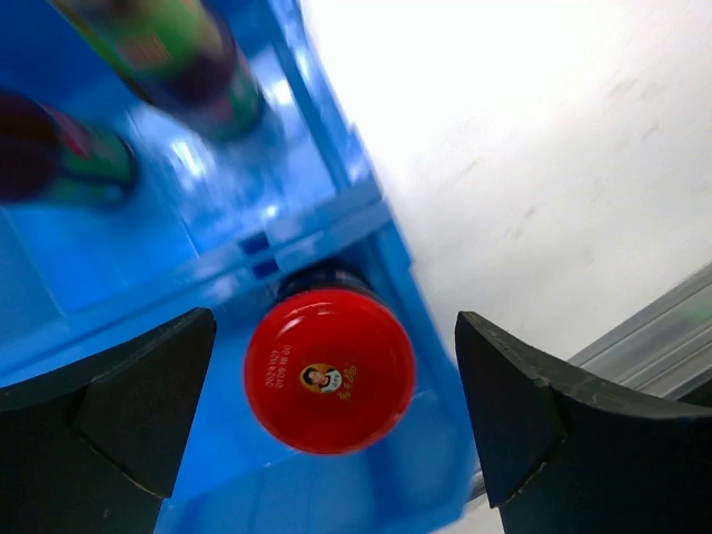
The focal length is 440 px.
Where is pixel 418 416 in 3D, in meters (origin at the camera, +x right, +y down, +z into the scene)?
(0.047, 0.096, 0.288)

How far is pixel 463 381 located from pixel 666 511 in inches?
3.39

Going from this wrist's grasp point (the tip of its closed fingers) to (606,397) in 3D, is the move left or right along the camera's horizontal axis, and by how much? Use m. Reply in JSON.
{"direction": "right", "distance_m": 0.049}

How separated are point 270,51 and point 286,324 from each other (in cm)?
20.0

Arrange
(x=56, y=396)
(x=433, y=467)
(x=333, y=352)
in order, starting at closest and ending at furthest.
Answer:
(x=56, y=396) < (x=333, y=352) < (x=433, y=467)

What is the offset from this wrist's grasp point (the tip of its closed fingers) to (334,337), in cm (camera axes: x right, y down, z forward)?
(0.0, 0.8, 1.3)

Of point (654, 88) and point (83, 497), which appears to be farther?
point (654, 88)

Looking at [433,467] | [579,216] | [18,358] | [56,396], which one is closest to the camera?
[56,396]

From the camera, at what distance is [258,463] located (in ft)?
1.024

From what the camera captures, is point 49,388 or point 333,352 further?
point 333,352

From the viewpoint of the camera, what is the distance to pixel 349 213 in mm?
207

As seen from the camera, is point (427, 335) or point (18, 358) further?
point (427, 335)

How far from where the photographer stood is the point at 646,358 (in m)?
0.325

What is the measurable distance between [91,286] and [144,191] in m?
0.073

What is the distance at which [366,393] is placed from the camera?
0.166 metres

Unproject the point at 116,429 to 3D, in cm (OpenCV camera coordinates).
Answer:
(-4.9, 3.4, 9.2)

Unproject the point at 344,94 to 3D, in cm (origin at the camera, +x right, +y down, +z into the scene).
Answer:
(-0.2, -11.7, 28.8)

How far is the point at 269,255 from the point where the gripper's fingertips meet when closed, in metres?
0.052

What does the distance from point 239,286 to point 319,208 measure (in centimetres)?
4.9

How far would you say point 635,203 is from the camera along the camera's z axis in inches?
12.05

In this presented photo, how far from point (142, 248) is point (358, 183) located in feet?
0.519

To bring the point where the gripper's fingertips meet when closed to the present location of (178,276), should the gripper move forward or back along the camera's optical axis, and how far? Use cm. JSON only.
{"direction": "forward", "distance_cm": 3.8}

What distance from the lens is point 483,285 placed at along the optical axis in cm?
30.8

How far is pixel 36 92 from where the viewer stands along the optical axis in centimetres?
25.7

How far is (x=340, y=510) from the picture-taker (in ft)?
0.776

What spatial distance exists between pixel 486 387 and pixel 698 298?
0.306 meters

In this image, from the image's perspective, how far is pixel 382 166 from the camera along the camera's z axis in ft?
0.967
